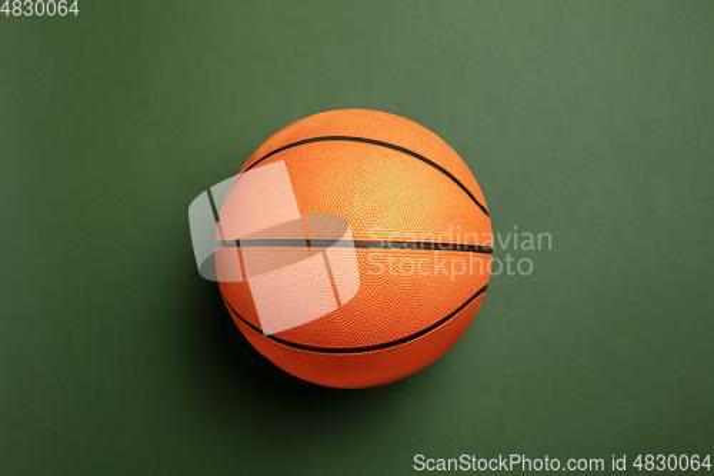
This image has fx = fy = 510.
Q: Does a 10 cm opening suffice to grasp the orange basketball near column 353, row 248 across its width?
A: No
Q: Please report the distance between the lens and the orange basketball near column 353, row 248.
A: Somewhere near 0.418 m.
